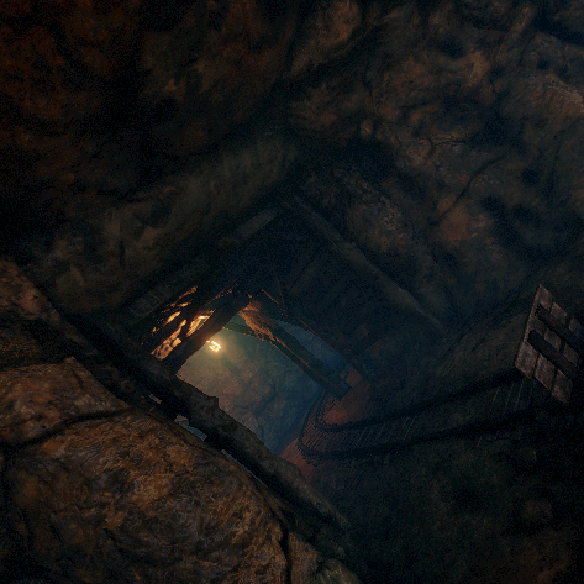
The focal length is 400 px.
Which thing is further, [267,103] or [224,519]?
[267,103]

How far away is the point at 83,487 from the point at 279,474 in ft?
7.04

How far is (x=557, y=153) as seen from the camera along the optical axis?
6.07 metres

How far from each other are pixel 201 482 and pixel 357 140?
22.0 ft

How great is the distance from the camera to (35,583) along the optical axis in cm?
387

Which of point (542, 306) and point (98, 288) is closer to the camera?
point (542, 306)

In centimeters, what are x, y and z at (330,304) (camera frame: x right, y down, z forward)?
(92, 29, 908)

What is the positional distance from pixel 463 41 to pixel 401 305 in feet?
15.7

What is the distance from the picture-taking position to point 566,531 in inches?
99.7

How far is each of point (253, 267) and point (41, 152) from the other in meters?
6.31

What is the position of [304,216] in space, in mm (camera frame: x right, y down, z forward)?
(273, -1444, 7675)

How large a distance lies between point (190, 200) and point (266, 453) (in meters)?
3.65

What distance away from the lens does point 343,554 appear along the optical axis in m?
4.13

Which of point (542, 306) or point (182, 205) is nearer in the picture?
point (542, 306)

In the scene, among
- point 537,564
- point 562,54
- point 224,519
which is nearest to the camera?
point 537,564

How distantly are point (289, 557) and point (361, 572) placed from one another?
0.81 meters

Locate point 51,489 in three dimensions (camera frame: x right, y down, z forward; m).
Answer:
(-2.12, 1.77, 3.72)

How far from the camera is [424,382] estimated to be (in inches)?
268

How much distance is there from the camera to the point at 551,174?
20.0 ft

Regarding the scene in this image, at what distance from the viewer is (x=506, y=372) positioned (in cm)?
445

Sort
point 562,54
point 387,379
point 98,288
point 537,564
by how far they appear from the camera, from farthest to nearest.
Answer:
point 387,379 > point 562,54 > point 98,288 > point 537,564

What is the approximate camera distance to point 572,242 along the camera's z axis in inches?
225

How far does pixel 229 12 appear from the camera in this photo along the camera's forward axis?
3998mm
